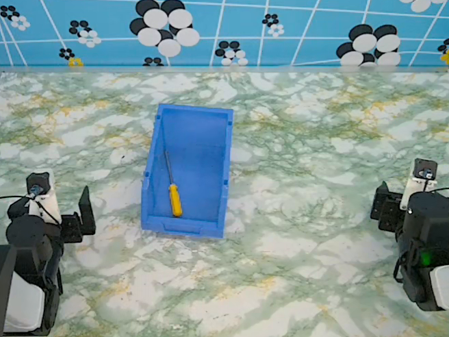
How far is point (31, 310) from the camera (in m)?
0.660
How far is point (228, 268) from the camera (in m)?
0.917
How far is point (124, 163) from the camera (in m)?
1.059
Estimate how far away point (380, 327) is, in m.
0.851
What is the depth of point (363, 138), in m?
1.097
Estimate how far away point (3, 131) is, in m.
1.114
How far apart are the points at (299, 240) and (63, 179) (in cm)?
48.6
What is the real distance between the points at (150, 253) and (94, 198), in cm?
16.6
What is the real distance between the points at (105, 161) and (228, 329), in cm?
41.7
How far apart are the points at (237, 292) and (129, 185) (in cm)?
30.1
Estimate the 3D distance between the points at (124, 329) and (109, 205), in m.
0.240
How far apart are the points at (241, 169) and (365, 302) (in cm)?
33.8
